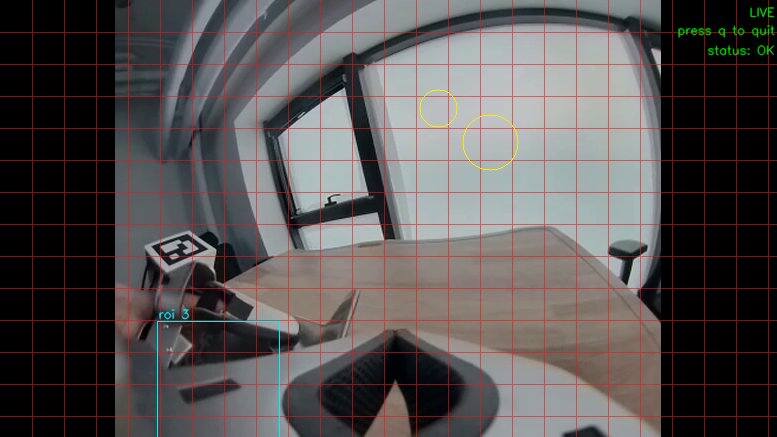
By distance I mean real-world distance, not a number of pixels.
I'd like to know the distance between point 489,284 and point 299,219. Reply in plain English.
roughly 142.5 centimeters

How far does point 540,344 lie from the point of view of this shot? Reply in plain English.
13.9 centimeters or so.

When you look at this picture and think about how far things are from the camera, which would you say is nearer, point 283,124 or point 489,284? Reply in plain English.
The nearer one is point 489,284.

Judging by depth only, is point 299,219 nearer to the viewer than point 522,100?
No.

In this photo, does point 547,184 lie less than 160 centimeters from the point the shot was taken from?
Yes.

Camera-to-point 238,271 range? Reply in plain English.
About 110.2 centimeters from the camera.

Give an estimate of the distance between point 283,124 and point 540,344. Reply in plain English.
I get 170.6 centimeters.

